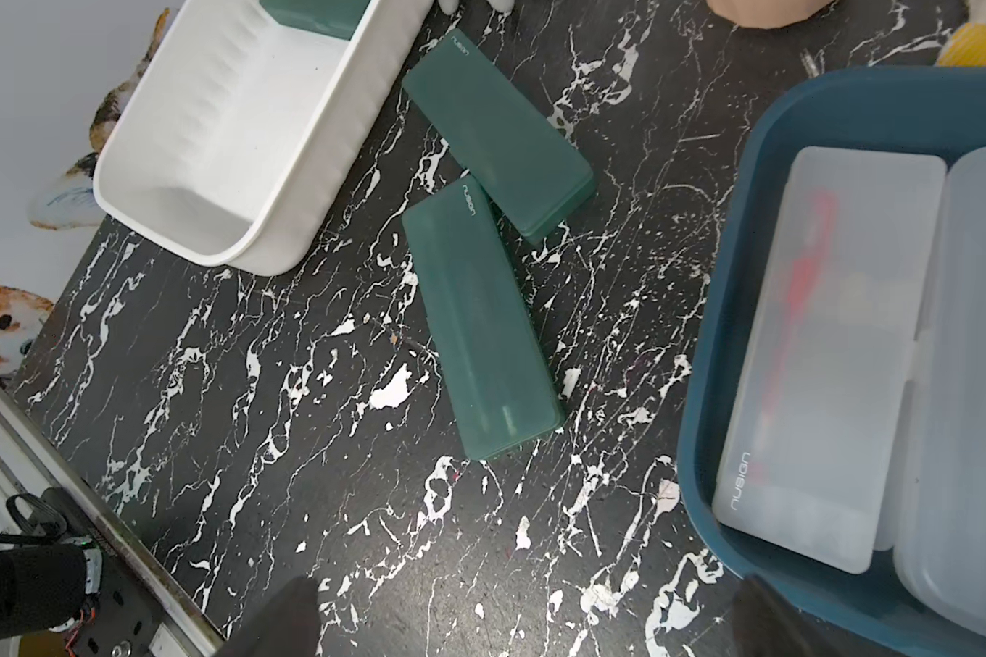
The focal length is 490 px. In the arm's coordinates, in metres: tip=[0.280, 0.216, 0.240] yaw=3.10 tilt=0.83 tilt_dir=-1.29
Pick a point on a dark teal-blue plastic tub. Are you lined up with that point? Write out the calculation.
Dark teal-blue plastic tub: pixel (946, 111)
Going straight down, the gripper lands at: (649, 527)
Offset right in the picture: about 0.166 m
Offset up in the picture: about 0.192 m
Picture right, in the arm's axes = (cos(yaw), sin(yaw)) = (cos(3.10), sin(3.10)) = (-0.999, 0.042)
Picture up, in the arm's axes = (-sin(yaw), cos(yaw)) = (-0.042, -0.999)
Move = offset right * picture right + offset up * picture up = 0.166 * (-0.999, 0.042) + 0.192 * (-0.042, -0.999) = (-0.174, -0.185) m
Target = tip + move = (0.280, 0.216) + (-0.174, -0.185) = (0.106, 0.031) m
Distance to move = sqrt((-0.174)^2 + (-0.185)^2) = 0.254 m
Lined up (within 0.02 m)? 0.254 >= 0.02, so no
